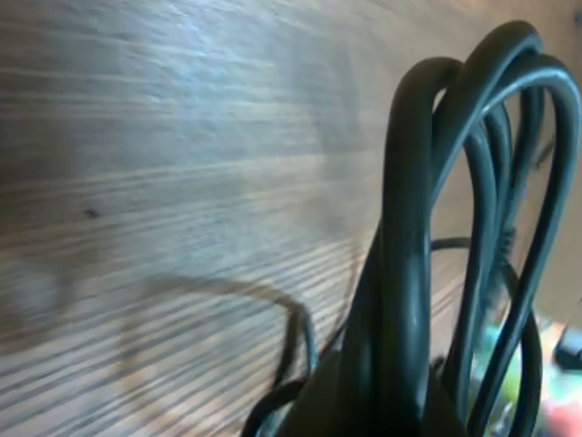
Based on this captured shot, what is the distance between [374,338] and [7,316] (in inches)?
3.92

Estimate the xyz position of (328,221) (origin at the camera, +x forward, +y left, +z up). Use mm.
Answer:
(241, -18, -1)

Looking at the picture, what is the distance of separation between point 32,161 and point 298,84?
0.09m

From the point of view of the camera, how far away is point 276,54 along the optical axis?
17.1cm

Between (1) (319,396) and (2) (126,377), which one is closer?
(1) (319,396)

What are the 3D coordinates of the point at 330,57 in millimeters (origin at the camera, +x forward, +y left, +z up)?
(194, -15, 62)

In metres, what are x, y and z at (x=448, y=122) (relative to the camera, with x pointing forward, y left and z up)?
(0.078, -0.025, 0.015)

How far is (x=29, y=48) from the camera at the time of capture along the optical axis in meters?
0.11

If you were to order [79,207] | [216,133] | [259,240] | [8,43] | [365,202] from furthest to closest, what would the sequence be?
[365,202] > [259,240] > [216,133] > [79,207] > [8,43]

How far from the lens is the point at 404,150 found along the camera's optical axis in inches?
2.86

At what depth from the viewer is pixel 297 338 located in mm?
259

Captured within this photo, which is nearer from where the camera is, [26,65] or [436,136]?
[436,136]

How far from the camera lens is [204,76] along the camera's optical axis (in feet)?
0.49

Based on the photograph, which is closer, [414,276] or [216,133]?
[414,276]

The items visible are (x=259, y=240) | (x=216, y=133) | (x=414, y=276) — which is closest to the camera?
(x=414, y=276)

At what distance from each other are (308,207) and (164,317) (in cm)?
7.5

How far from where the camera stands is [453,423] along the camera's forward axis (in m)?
0.07

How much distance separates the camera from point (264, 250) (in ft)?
0.68

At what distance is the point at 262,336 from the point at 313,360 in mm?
58

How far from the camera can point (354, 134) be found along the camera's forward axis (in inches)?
9.03

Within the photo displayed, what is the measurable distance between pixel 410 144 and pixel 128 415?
0.493 feet

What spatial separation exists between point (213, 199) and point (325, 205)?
7.3 centimetres

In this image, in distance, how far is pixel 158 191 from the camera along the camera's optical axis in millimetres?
155
